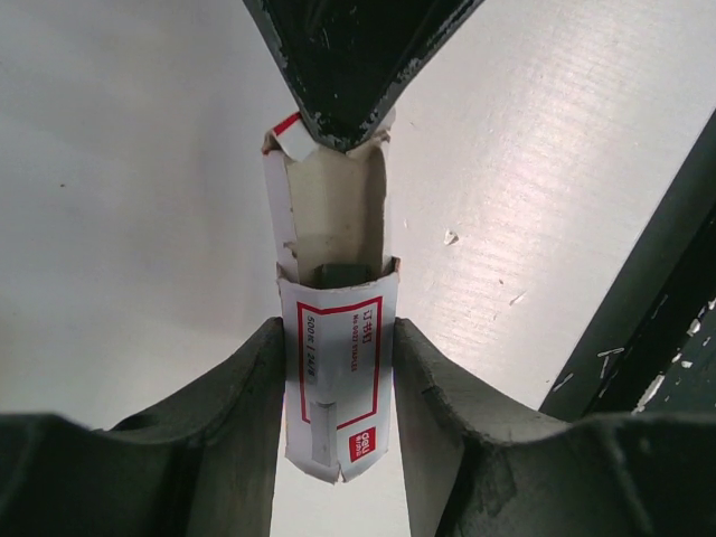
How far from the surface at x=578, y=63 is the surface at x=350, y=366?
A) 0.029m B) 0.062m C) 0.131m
C) 0.131m
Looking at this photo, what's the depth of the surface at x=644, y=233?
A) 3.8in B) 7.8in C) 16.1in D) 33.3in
B) 7.8in
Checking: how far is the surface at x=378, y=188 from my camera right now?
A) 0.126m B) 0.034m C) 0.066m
A) 0.126m
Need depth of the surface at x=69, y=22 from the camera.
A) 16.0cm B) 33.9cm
A) 16.0cm
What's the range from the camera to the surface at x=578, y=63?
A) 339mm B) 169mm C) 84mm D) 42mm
B) 169mm
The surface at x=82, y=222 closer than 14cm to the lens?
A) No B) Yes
A) No
